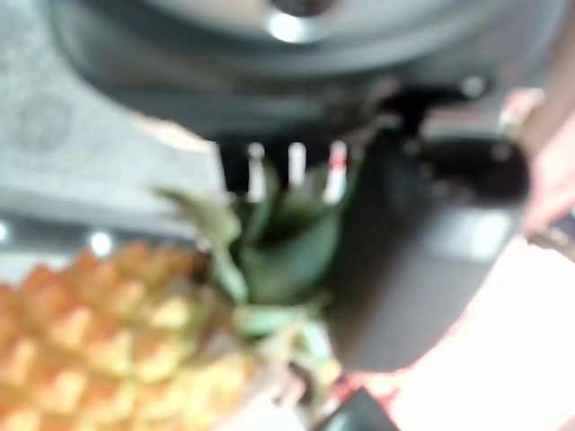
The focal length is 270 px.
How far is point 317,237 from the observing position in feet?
0.30

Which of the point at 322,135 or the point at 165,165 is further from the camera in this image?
the point at 165,165

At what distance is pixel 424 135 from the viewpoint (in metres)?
0.06

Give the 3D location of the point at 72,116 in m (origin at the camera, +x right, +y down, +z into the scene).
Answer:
(-0.360, -0.172, 0.430)

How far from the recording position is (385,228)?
57 mm

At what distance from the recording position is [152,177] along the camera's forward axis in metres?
0.59

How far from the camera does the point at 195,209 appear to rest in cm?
10.3

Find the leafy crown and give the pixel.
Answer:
(270, 252)

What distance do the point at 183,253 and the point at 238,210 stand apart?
0.03m

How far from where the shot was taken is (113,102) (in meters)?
0.06

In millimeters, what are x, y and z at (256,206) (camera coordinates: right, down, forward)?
(-16, -7, 102)

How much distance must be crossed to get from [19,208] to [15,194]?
0.107ft

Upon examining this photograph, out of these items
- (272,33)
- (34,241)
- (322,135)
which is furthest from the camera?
(34,241)

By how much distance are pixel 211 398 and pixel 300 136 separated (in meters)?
0.09

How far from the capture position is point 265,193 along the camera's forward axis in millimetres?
100

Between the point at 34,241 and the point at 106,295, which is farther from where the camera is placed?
the point at 34,241

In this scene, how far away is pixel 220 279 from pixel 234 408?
0.05m

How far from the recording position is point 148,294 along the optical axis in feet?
0.31
